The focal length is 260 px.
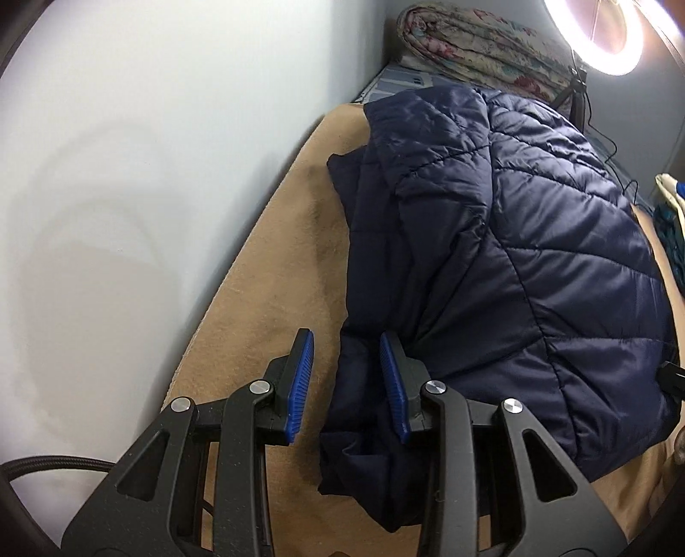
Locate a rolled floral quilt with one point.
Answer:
[471, 47]

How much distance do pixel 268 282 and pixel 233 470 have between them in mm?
114

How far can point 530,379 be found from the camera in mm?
86

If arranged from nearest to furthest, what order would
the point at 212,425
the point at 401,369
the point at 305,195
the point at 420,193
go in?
the point at 212,425 < the point at 401,369 < the point at 420,193 < the point at 305,195

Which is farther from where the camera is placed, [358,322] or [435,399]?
[358,322]

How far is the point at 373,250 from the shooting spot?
12.9 centimetres

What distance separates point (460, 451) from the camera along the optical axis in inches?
1.76

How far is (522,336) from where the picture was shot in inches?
3.67

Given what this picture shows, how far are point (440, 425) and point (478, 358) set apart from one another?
0.168 feet

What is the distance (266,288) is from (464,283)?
10.4 cm

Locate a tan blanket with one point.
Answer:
[265, 300]

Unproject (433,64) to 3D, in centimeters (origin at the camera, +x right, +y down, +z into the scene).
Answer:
(34.2, -78.6, 71.8)

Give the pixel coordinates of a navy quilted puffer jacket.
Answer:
(513, 240)

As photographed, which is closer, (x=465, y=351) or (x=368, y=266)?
(x=465, y=351)

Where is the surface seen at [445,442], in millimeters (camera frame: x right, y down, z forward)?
(24, 42, 48)

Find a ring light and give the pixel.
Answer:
(599,43)

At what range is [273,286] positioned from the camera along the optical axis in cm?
14.3

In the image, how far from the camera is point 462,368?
95mm

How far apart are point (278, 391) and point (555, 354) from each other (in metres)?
0.121

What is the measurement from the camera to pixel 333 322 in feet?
0.430

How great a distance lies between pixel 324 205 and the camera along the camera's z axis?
0.570ft
